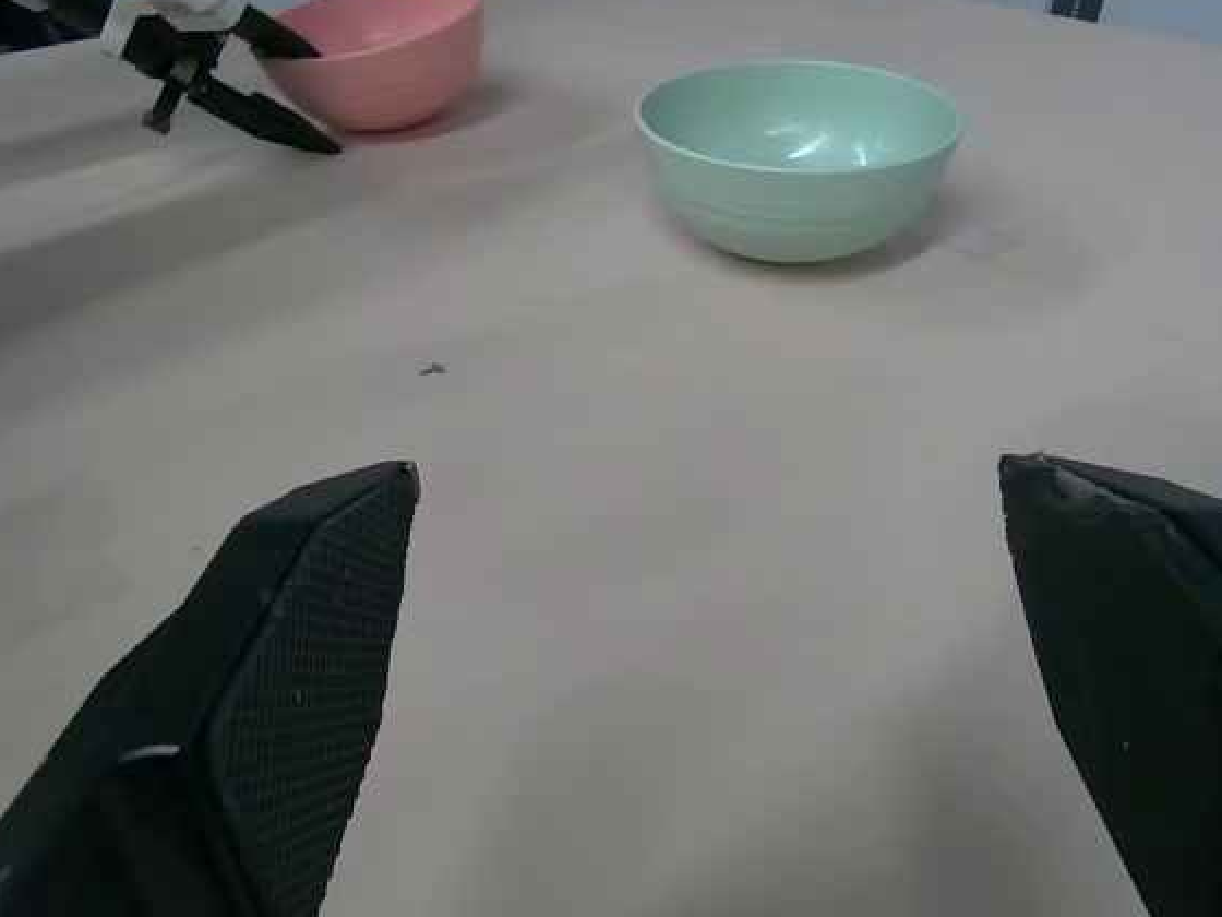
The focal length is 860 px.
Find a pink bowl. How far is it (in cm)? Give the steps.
Position in the image: (406, 64)
Opposite edges: (264, 71), (480, 44)
Apparent size = √((480 − 264)² + (71 − 44)²) = 218 px
True size ≈ 11.1 cm
Depth = focal length × true size ÷ apparent size = 860 × 11.1 ÷ 218 = 43.8 cm
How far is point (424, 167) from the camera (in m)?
0.44
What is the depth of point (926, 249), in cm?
35.2
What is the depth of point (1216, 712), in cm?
6.3
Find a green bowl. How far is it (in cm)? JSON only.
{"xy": [769, 132], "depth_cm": 38.8}
